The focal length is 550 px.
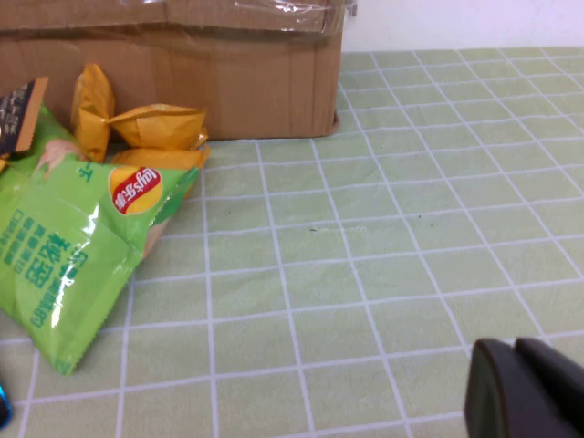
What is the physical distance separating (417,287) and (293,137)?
0.195m

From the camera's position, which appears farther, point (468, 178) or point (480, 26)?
point (480, 26)

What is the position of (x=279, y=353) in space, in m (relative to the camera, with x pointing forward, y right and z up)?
(0.318, -0.006, -0.070)

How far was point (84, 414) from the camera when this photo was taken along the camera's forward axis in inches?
11.36

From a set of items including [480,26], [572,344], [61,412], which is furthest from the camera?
[480,26]

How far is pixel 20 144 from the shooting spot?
33.9cm

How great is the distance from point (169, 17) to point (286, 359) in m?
0.258

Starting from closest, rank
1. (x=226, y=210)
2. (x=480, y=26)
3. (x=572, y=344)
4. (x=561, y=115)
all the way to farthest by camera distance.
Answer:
1. (x=572, y=344)
2. (x=226, y=210)
3. (x=561, y=115)
4. (x=480, y=26)

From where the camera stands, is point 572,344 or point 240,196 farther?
point 240,196

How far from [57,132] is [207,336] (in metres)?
0.160

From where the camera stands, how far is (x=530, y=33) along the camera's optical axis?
638 millimetres

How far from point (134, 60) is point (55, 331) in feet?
0.748

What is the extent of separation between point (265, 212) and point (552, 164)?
248mm

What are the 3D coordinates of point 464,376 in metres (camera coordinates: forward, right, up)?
(0.309, 0.096, -0.080)

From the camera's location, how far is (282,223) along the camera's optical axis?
405mm

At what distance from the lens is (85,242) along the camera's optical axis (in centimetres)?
30.9

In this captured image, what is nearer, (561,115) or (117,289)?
(117,289)

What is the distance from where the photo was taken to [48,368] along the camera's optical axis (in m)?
0.309

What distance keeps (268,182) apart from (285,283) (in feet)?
0.366

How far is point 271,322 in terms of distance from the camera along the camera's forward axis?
0.335m

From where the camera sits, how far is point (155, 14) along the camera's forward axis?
401mm

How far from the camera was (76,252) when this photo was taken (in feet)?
1.007

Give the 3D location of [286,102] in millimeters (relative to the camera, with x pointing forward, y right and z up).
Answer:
(464, -3, 108)
